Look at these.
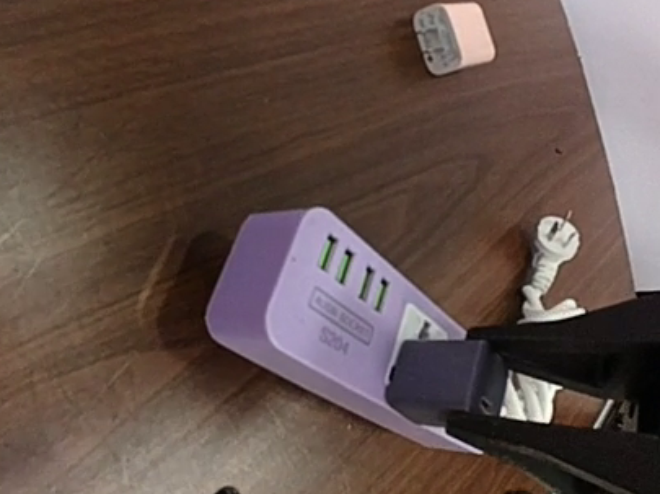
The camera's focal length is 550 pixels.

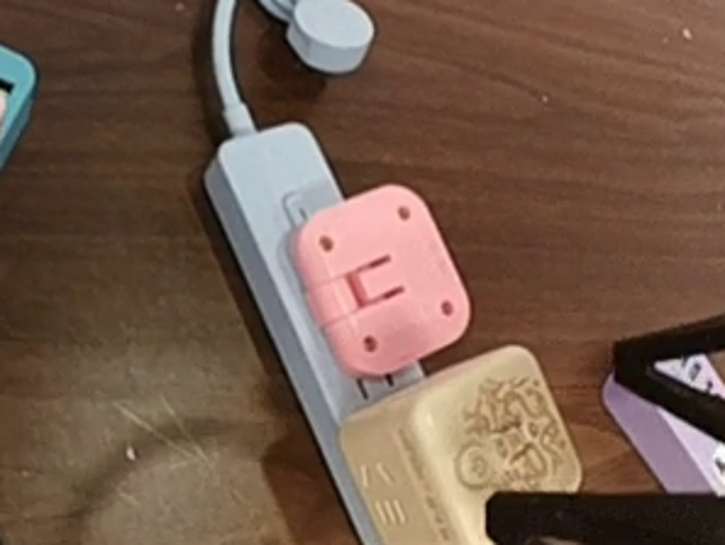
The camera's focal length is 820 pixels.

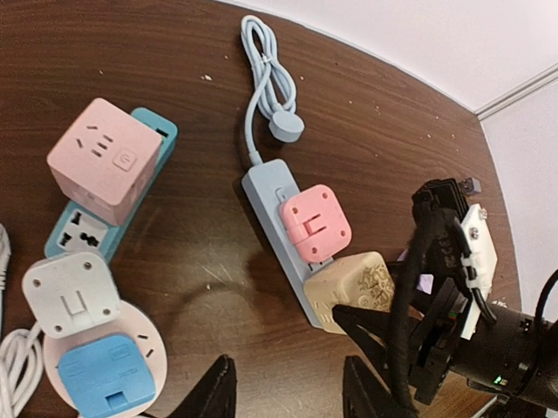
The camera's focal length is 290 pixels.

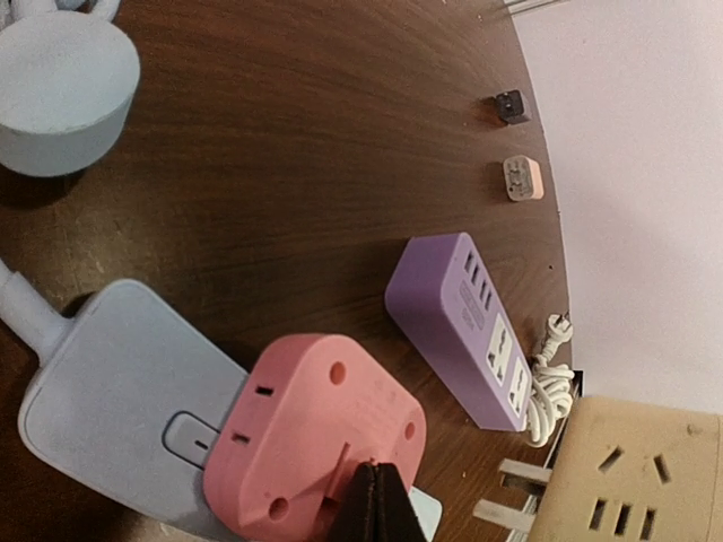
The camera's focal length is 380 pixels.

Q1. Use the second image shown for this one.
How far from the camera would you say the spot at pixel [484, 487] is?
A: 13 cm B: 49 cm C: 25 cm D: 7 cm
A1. C

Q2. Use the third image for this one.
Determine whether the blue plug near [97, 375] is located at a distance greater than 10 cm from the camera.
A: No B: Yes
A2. B

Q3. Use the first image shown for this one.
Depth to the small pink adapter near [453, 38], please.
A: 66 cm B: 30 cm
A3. B

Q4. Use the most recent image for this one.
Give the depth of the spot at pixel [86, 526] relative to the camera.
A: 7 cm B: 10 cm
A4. A

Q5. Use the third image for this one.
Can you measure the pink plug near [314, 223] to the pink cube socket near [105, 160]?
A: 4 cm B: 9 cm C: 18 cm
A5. C

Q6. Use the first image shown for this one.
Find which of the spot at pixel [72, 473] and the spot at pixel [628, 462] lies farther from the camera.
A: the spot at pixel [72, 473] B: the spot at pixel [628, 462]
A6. A

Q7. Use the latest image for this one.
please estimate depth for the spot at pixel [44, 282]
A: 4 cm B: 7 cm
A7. B

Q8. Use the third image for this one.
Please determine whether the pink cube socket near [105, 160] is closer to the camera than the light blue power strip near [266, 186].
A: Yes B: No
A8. A

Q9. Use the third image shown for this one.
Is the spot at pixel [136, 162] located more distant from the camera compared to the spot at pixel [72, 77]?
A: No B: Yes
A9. A

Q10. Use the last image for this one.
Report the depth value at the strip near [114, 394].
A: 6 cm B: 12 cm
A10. A

